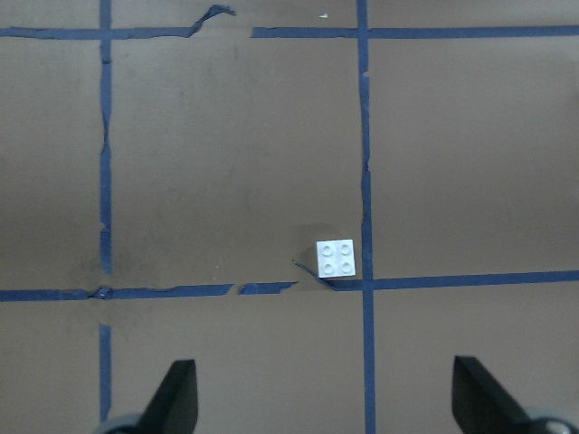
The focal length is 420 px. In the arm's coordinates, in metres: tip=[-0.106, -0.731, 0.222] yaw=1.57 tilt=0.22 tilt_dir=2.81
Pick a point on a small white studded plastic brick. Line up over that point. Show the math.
Small white studded plastic brick: at (335, 253)
Going straight down, the gripper lands at: (288, 305)
Gap right in the image ~ 0.040 m
Gap up in the image ~ 0.045 m
Image right, in the arm's axes = (cos(yaw), sin(yaw)) = (cos(1.57), sin(1.57)) = (0.001, 1.000)
Image up, in the arm's axes = (-sin(yaw), cos(yaw)) = (-1.000, 0.001)
Move = gap right * image right + gap up * image up = 0.040 * (0.001, 1.000) + 0.045 * (-1.000, 0.001) = (-0.045, 0.040) m
New position = tip + move = (-0.106, -0.731) + (-0.045, 0.040) = (-0.151, -0.691) m
Distance to move = sqrt((-0.045)**2 + 0.040**2) = 0.060 m
Lined up to begin with (within 0.02 m)? 0.060 >= 0.02, so no
